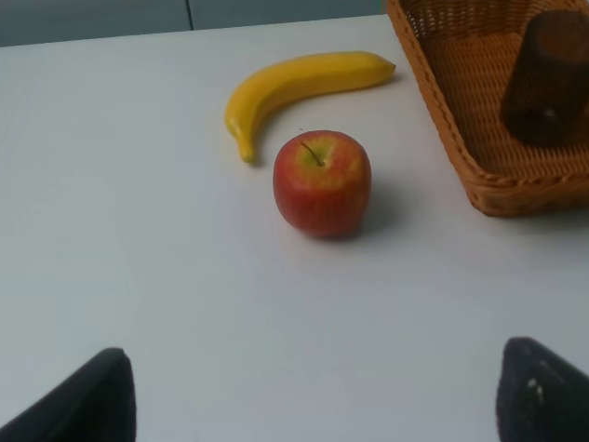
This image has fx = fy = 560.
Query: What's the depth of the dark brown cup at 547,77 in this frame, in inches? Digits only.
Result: 18
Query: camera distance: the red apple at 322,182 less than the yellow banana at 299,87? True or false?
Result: true
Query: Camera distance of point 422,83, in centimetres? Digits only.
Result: 49
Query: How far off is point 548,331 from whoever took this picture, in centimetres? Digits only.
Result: 42
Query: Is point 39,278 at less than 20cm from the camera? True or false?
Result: false
